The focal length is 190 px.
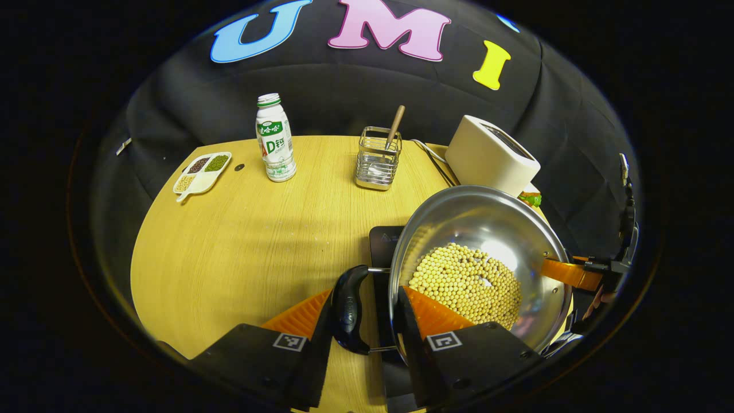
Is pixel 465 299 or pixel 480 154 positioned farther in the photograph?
pixel 480 154

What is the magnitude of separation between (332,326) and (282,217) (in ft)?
0.798

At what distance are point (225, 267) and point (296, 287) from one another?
126mm

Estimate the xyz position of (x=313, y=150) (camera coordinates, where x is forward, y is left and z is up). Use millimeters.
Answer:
(438, 134, 174)

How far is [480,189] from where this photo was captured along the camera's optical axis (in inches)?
7.52

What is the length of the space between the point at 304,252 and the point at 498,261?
28.4cm

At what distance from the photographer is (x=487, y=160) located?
0.291 metres

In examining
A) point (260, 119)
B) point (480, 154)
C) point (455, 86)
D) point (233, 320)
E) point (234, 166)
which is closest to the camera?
point (233, 320)

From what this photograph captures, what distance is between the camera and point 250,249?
241 millimetres

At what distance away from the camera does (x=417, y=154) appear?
467 mm

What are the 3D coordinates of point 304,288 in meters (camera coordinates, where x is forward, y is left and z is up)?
(0.215, 0.081, -0.119)

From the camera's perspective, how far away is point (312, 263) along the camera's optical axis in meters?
0.242

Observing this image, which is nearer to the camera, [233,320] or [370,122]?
[233,320]

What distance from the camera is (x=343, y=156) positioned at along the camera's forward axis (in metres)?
0.427

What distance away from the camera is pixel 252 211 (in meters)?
0.289

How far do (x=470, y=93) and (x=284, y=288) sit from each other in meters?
0.821

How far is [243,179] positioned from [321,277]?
0.305 metres

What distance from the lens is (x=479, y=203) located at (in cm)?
19.7

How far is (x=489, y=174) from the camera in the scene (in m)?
0.290

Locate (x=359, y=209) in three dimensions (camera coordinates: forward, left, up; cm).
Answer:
(31.5, 1.0, 0.1)

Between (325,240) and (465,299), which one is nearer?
(465,299)

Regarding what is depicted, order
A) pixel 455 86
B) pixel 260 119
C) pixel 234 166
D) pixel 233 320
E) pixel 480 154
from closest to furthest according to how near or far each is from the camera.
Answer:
pixel 233 320, pixel 260 119, pixel 480 154, pixel 234 166, pixel 455 86

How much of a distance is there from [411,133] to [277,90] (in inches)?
19.14
